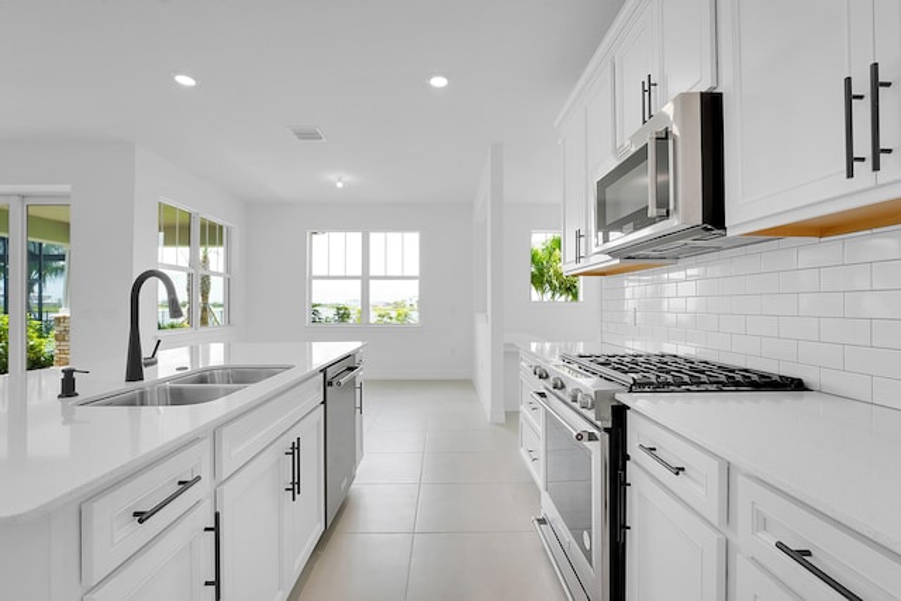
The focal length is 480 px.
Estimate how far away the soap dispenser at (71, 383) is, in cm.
144.0
